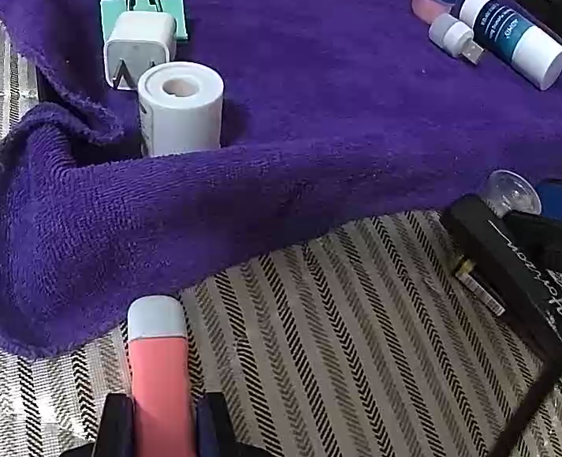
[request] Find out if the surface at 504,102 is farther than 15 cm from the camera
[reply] yes
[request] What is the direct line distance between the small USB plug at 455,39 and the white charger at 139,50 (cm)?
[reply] 18.9 cm
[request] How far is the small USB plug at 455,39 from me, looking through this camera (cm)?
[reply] 26.7 cm
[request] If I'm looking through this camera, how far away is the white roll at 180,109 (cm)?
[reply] 14.7 cm
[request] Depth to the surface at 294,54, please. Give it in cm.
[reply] 23.6 cm
